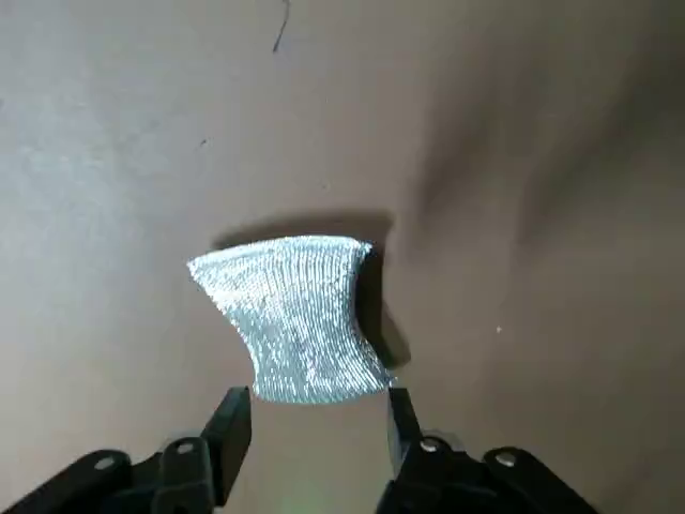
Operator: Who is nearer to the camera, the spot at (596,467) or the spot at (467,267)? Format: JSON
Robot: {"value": "spot at (467,267)"}
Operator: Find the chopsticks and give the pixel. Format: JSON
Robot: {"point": null}
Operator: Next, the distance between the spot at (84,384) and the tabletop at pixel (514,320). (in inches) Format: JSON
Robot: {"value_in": 11.2}
